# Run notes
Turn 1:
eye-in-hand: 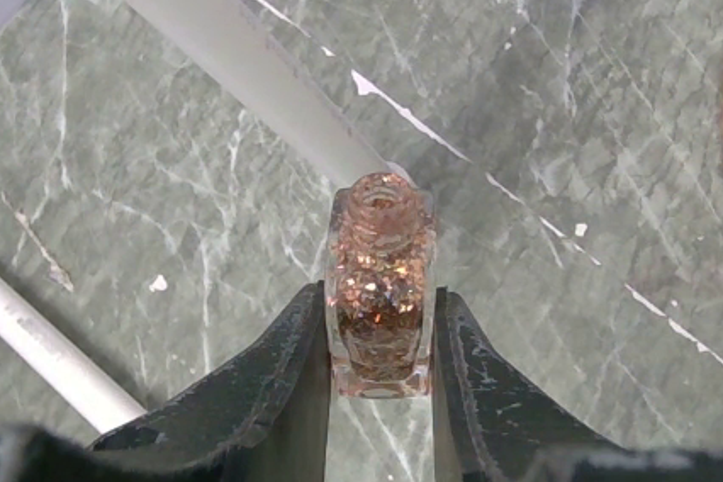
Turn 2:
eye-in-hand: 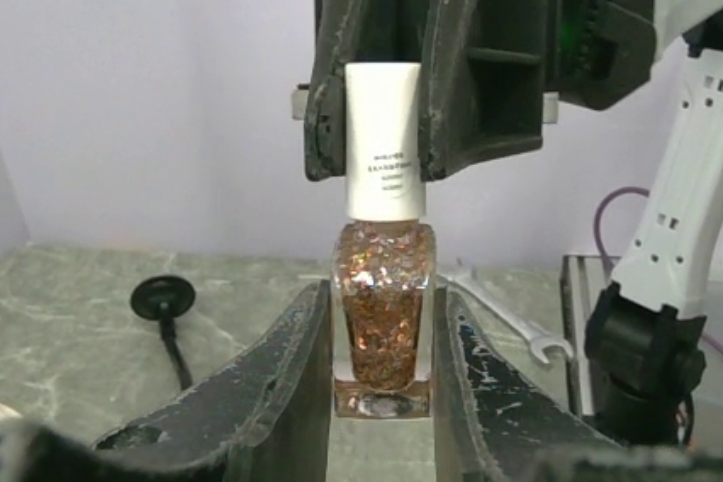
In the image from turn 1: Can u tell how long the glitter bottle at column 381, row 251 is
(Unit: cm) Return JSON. {"result_cm": 4.5}
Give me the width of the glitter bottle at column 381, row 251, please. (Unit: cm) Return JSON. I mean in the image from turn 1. {"result_cm": 1.8}
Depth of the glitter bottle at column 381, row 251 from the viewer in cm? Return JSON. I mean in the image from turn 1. {"result_cm": 13.4}
